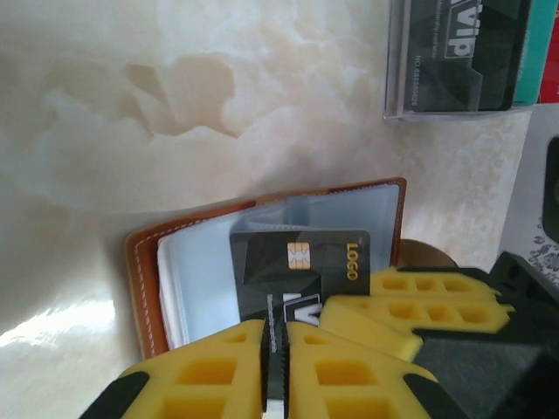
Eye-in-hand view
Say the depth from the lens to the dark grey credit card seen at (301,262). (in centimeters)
approximately 13.6 cm
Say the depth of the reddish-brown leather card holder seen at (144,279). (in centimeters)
approximately 11.2 cm
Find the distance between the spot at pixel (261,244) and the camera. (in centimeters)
approximately 13.7 cm
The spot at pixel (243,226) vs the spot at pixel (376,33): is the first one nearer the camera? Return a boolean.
true
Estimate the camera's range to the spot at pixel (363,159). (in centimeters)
approximately 20.2 cm
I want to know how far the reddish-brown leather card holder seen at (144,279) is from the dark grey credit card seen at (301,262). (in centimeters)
approximately 5.9 cm
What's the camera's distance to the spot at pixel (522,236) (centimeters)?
approximately 59.3 cm
